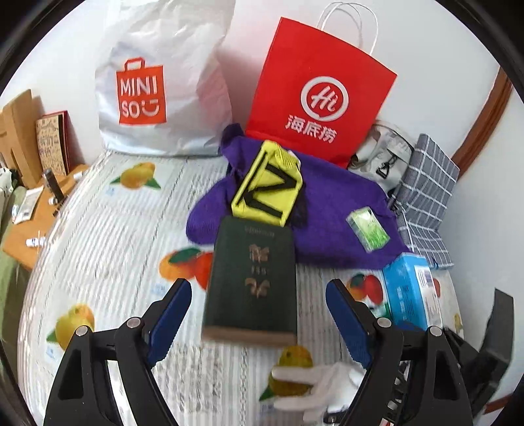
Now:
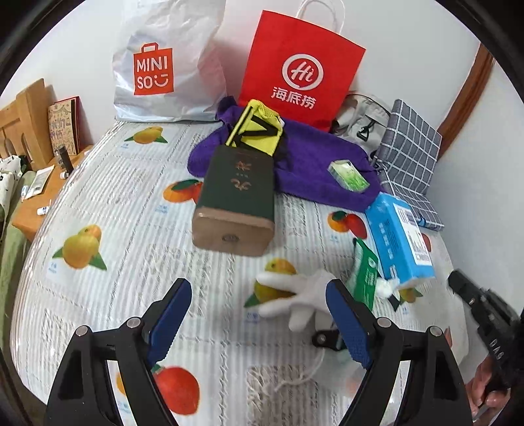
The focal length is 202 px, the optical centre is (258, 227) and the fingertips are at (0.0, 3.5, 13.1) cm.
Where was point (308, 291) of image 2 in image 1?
[323, 393]
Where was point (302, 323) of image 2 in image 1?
[314, 418]
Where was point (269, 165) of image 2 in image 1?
[289, 242]
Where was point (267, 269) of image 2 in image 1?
[282, 360]
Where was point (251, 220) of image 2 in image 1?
[271, 337]
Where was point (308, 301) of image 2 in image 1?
[324, 402]
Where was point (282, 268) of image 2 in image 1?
[298, 356]
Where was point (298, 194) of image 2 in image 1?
[316, 258]
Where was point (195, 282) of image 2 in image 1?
[207, 380]
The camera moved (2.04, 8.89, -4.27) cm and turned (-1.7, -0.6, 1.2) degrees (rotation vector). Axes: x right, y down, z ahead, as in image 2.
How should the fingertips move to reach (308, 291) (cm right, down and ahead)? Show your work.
Same point in image 1: (323, 393)
Lens distortion: too large to triangulate
Depth ≈ 18.7 cm
Right of the camera ≈ 4.9 cm
Down from the camera ≈ 6.2 cm
Offset = (right, down, depth) − fingertips = (4.9, 6.2, 18.7) − (0.0, 3.5, 13.1) = (4.9, 2.7, 5.6) cm
Between the fingers? no
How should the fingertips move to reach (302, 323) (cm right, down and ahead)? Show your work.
Same point in image 1: (314, 418)
Lens distortion: too large to triangulate
Depth ≈ 17.3 cm
Right of the camera ≈ 4.1 cm
Down from the camera ≈ 9.0 cm
Offset = (right, down, depth) − fingertips = (4.1, 9.0, 17.3) − (0.0, 3.5, 13.1) = (4.1, 5.5, 4.2) cm
Between the fingers? no
